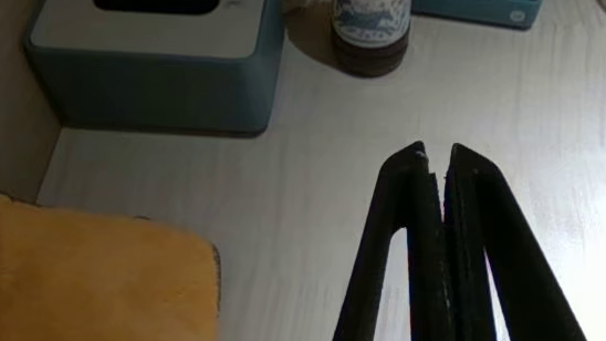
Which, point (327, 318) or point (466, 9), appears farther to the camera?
point (466, 9)

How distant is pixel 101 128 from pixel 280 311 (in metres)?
0.21

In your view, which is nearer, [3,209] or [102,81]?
[3,209]

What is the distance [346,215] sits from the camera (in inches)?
20.75

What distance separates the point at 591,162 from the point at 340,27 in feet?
0.73

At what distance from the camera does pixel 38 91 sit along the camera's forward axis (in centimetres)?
54.0

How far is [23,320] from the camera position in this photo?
0.41 m

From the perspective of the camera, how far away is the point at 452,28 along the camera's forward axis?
0.62 m

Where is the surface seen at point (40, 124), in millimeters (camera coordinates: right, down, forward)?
(-190, -33, 548)

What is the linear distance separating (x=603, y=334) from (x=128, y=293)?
12.18 inches

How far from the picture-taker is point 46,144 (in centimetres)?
56.2

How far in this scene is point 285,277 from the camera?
50.2cm

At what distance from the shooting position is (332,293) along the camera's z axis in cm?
49.3

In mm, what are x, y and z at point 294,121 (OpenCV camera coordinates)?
(-4, -38, 576)

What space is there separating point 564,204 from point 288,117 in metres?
0.22

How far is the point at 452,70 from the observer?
59.8cm

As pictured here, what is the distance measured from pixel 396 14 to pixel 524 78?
0.13 metres

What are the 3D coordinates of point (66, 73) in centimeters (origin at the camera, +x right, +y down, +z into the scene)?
(-16.3, -6.7, 52.3)

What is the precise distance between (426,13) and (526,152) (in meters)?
0.16

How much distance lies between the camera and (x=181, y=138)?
1.871 feet
